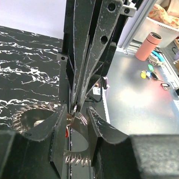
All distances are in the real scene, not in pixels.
Input: distance between the spot at pixel <161, 88> and the spot at pixel <172, 49>?
Output: About 3.124 metres, straight-line.
Input: How much greater is the camera distance to the spot at pixel <161, 88> than to the spot at pixel <45, 77>?
Output: It's 0.186 metres farther away.
Input: Tell me the distance from the viewpoint to the spot at pixel <172, 49>.
Output: That's 3.296 metres.
Input: I want to know how far the spot at pixel <172, 152> is from the camera.
Output: About 0.032 metres from the camera.
Input: distance camera the spot at pixel <143, 32>
Output: Maybe 0.858 metres.
